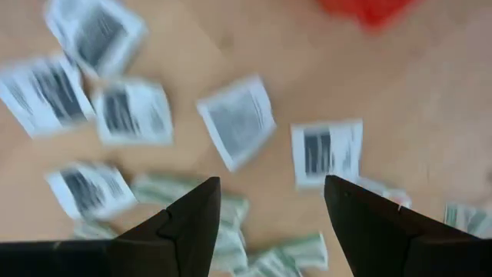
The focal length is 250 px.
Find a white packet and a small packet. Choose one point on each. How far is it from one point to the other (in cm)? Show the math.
White packet: pixel (234, 111), depth ≈ 18.0 cm
Small packet: pixel (89, 188), depth ≈ 19.1 cm
Offset in the image plane ≈ 12.7 cm
Depth offset = 19.1 − 18.0 = 1.1 cm
Distance = √(offset in the image plane² + depth offset²) = √(12.7² + 1.1²) = 12.7 cm
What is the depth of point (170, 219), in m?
0.07
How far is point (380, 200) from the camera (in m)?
0.08
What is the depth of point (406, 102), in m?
0.19
